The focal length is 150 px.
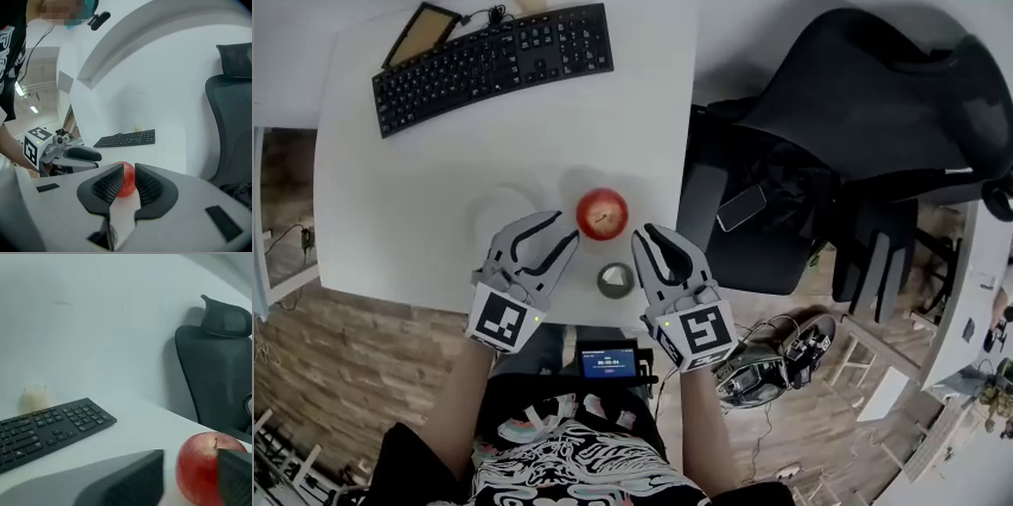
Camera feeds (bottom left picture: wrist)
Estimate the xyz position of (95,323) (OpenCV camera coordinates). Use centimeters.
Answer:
(-9.3, -16.0, 45.5)

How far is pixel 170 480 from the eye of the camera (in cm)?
19.2

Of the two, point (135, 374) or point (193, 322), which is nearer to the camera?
point (135, 374)

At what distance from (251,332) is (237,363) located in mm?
199

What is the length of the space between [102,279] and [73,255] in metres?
0.111

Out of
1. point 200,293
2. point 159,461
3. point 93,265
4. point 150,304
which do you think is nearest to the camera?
point 159,461

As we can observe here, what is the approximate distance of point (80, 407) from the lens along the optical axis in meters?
0.385

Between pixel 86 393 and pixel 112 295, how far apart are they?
29.6cm

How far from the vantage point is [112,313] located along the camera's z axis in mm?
469

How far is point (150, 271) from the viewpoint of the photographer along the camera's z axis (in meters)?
0.486

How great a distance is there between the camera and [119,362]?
50.2 centimetres

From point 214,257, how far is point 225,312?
36.6 centimetres

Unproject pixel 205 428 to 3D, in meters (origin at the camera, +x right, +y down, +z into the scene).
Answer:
(0.165, 0.111, 0.297)

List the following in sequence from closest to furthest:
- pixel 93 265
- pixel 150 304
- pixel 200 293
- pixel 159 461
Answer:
pixel 159 461 → pixel 93 265 → pixel 150 304 → pixel 200 293

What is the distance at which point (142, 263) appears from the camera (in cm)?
47.0

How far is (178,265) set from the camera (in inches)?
20.64

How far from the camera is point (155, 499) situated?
9.3 centimetres

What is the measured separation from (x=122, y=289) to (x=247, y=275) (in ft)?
3.188

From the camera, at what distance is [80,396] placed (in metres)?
0.467

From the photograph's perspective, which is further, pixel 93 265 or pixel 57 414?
pixel 93 265

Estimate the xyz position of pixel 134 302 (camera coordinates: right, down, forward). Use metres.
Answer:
(0.013, -0.254, 0.487)

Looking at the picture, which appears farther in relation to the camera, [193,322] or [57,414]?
[193,322]

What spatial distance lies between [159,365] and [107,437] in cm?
34.8
